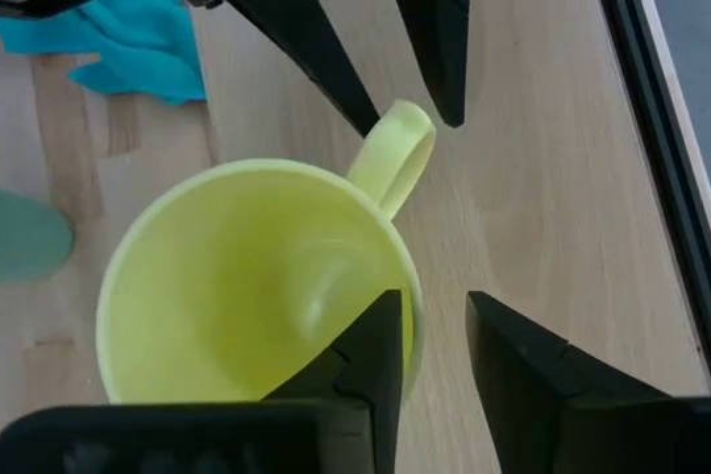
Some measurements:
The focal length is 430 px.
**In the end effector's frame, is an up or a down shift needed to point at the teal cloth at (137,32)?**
up

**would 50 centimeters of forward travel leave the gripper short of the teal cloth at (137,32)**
no

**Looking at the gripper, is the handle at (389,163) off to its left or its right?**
left

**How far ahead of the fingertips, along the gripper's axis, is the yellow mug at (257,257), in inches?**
approximately 1.6 inches

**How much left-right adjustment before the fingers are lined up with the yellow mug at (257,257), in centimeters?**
6.1 centimeters left

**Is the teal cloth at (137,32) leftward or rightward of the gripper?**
left

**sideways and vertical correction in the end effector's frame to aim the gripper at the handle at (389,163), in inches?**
0.6 inches left; 1.3 inches up

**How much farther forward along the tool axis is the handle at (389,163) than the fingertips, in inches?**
approximately 1.0 inches

